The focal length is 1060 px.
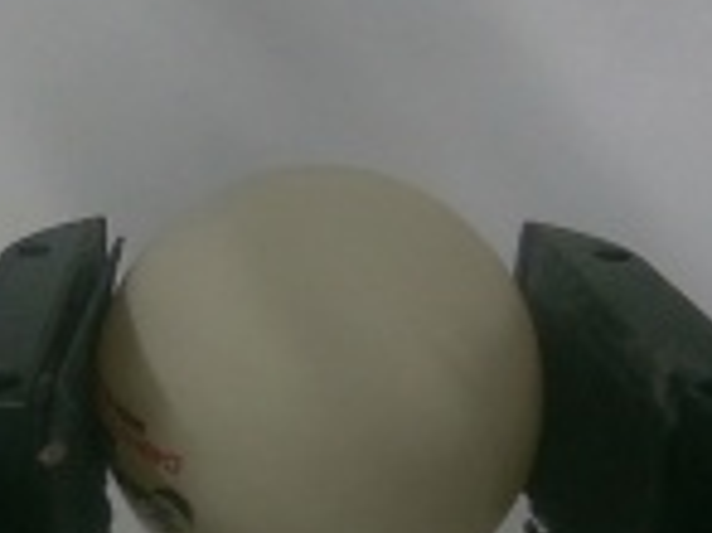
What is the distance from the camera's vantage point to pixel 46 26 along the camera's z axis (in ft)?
0.66

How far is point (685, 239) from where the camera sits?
0.24m

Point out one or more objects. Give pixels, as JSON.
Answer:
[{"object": "white ball", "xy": [322, 394]}]

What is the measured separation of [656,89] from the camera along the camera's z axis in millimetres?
242

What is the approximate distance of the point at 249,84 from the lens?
215 millimetres

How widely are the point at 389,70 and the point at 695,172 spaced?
0.240 ft

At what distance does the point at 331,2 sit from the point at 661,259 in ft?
0.30

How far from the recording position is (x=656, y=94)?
24.2cm

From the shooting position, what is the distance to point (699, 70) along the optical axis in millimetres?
246

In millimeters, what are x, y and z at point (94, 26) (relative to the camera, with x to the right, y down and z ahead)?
(-53, -48, 205)

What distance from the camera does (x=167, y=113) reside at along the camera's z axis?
8.25 inches

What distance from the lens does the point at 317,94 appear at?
219mm

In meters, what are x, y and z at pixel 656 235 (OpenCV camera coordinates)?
(0.064, -0.007, 0.242)
